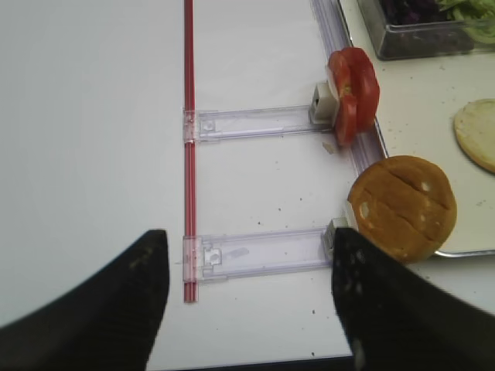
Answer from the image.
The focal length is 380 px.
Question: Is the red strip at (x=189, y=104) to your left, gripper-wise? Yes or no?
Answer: yes

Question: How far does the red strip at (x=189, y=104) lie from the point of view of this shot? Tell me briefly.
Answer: Somewhere near 16.1 inches.

